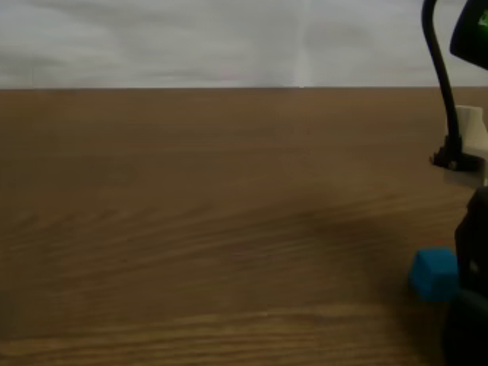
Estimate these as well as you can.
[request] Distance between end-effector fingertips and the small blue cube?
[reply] 28.8 cm
